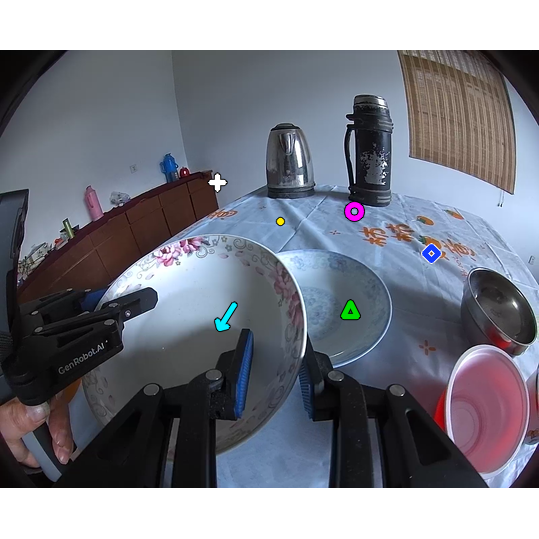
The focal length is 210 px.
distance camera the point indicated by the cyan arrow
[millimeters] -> 150
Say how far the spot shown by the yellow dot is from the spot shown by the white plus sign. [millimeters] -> 2233
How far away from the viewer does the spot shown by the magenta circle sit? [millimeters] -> 470
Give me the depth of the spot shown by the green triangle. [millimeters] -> 219
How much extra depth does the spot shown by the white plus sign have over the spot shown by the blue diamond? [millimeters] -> 1990
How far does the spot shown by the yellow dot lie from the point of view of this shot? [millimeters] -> 456
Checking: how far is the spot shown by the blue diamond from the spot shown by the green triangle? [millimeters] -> 237
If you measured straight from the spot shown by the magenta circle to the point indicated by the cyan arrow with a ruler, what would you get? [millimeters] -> 457
